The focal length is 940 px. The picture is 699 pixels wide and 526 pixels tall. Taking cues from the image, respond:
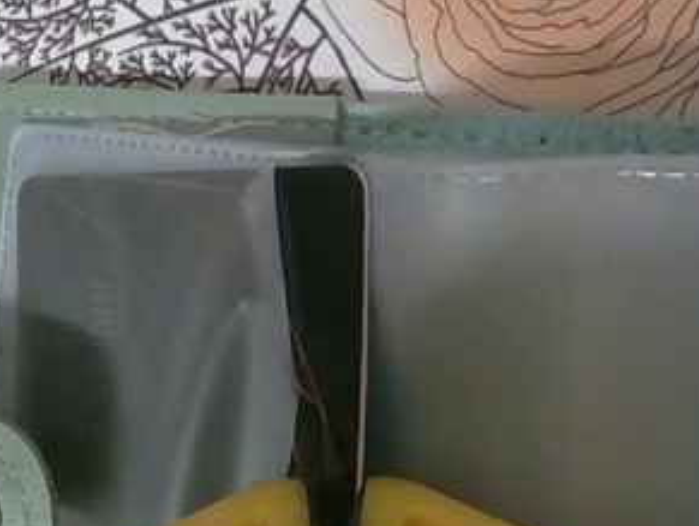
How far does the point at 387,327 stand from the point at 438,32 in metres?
0.031

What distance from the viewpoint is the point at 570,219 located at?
3.40 inches

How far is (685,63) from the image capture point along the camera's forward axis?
87 millimetres

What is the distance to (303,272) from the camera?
94 millimetres

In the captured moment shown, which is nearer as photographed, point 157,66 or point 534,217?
point 534,217

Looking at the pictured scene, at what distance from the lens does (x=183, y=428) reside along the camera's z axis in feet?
0.356

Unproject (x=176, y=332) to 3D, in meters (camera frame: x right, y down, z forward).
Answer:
(-0.020, 0.008, 0.108)

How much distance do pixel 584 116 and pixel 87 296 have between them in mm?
62

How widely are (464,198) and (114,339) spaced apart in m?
0.047

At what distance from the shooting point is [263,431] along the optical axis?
0.338 feet

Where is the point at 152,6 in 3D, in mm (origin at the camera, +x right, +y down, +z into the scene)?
(-25, -32, 114)

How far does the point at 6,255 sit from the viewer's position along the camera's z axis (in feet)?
0.396

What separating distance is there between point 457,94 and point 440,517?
4.2cm

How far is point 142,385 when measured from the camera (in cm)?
11.1

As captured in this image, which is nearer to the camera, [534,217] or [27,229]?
[534,217]

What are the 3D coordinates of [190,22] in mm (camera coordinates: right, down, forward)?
(-19, -29, 112)

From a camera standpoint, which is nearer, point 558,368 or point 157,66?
point 558,368

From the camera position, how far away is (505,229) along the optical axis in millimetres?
89

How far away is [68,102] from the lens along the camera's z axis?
119 mm

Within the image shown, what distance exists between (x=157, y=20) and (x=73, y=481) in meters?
0.058
